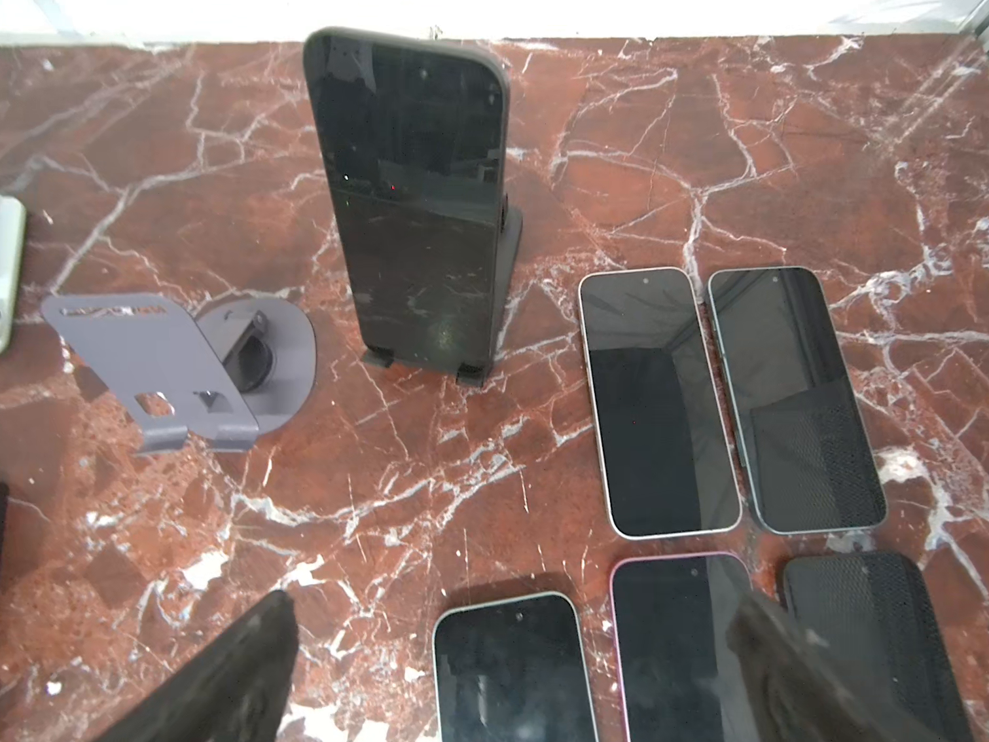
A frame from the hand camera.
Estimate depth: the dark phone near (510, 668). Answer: The depth is 21.2cm.
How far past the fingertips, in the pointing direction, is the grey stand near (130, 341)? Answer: Estimated 11.4cm.
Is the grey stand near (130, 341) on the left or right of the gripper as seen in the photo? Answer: Left.
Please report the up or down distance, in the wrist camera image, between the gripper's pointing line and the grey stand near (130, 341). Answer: Shift 0.8cm up to line up.
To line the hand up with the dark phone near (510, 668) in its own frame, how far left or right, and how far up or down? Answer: Shift 0.2cm right and 13.1cm down.
